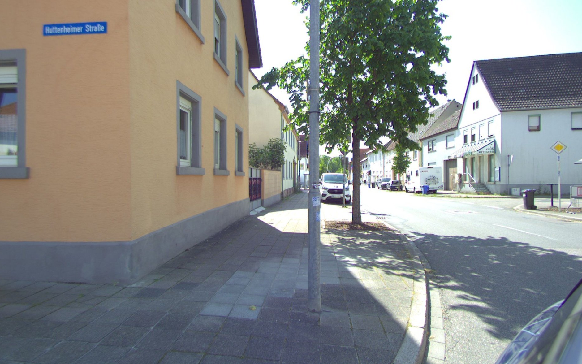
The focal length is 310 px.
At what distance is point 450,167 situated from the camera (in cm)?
3756

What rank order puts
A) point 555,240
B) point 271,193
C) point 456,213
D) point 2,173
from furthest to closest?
point 271,193 > point 456,213 > point 555,240 > point 2,173

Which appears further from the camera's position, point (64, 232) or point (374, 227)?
point (374, 227)

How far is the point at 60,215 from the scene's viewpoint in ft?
13.1

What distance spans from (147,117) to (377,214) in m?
11.5

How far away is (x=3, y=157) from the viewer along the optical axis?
4279 mm

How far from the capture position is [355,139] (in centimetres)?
958

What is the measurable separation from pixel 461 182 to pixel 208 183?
3405 cm

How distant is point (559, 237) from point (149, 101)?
10.1 metres

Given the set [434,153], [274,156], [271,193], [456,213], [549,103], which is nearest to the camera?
[456,213]

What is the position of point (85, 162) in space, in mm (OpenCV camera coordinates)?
(-2706, -241, 3976)

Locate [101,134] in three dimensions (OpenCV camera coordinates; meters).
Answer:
(-2.50, -0.60, 3.97)

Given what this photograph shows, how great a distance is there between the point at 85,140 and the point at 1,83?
5.89ft

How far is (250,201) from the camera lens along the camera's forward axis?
480 inches

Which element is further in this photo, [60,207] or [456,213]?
[456,213]

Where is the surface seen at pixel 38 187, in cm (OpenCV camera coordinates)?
(-334, 7, 399)

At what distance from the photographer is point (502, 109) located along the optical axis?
26013 millimetres

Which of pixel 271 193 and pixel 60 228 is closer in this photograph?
pixel 60 228

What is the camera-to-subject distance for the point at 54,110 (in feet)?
13.0

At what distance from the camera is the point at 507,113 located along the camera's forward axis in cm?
2577

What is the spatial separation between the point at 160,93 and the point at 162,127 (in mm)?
512

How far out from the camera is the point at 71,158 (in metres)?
3.98

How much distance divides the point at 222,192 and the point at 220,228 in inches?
38.2
